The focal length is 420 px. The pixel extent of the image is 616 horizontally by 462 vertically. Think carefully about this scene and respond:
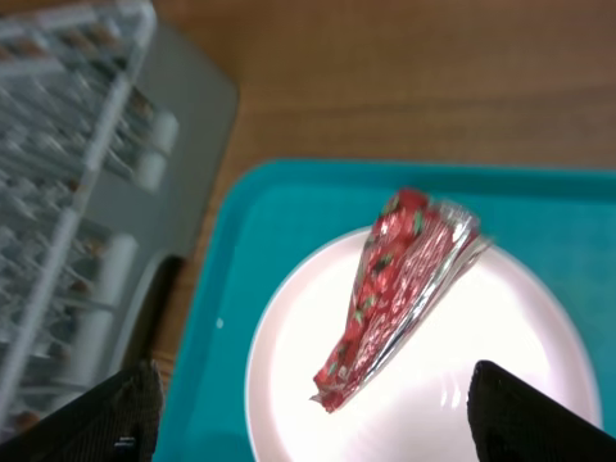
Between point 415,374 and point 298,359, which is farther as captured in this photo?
point 298,359

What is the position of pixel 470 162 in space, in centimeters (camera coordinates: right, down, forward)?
(10.8, -4.6, 27.5)

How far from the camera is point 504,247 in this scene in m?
0.246

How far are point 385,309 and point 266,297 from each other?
0.339ft

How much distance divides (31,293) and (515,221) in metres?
0.396

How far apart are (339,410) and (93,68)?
0.353 m

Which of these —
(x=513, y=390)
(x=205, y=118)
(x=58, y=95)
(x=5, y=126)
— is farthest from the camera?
(x=5, y=126)

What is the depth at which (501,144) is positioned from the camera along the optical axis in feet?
0.887

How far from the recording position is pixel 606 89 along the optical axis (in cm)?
25.5

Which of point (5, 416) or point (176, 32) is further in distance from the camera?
point (176, 32)

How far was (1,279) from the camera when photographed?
397 millimetres

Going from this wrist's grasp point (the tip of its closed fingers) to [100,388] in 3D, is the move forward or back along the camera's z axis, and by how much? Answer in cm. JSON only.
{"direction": "back", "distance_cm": 1.8}

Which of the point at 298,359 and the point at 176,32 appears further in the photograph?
the point at 176,32

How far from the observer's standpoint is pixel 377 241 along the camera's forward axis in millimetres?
240

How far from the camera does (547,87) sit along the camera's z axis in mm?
270

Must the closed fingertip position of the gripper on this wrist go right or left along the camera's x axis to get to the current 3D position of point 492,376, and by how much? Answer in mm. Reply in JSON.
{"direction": "right", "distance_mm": 36}

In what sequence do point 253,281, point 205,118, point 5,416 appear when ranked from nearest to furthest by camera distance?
point 5,416 < point 253,281 < point 205,118

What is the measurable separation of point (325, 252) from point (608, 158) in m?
0.179

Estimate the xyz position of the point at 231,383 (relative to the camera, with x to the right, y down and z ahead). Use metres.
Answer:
(-0.053, 0.106, 0.289)

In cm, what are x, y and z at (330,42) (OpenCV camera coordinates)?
(1.9, -16.1, 35.5)

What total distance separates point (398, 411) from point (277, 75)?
11.20 inches

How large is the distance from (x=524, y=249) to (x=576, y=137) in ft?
0.261

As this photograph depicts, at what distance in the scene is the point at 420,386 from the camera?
0.778ft

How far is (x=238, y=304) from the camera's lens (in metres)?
0.307

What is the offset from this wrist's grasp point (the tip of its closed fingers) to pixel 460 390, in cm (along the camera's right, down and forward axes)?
(8.3, 5.4, 13.4)

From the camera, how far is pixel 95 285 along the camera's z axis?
0.284 m

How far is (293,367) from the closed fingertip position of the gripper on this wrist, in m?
0.181
